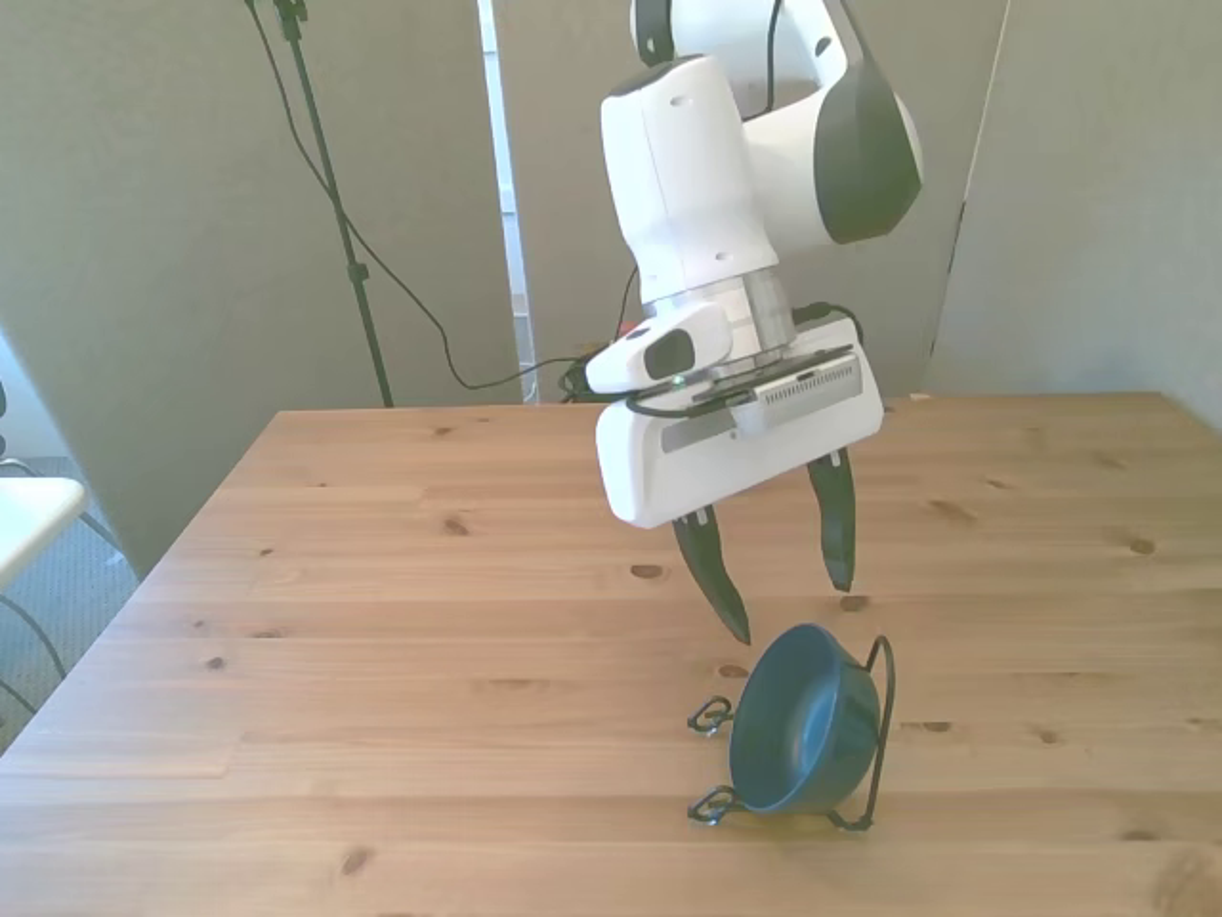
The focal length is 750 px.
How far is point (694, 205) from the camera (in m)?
0.419
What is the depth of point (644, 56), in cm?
80.0
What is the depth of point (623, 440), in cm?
42.5
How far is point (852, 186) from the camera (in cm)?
45.6
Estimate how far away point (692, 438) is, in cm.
44.8
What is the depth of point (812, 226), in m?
0.483
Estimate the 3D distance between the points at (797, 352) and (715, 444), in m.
0.083
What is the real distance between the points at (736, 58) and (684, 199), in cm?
27.3
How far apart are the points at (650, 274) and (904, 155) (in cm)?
17.0
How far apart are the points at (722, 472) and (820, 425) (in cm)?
7.9
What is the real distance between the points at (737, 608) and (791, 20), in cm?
43.3
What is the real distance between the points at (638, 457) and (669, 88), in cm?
20.4
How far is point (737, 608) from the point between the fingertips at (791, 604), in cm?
5.1
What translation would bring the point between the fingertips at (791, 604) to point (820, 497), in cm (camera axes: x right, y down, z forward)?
1.9, -7.1, 0.1
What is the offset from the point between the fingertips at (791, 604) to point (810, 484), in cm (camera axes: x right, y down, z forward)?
1.4, -8.0, 0.6
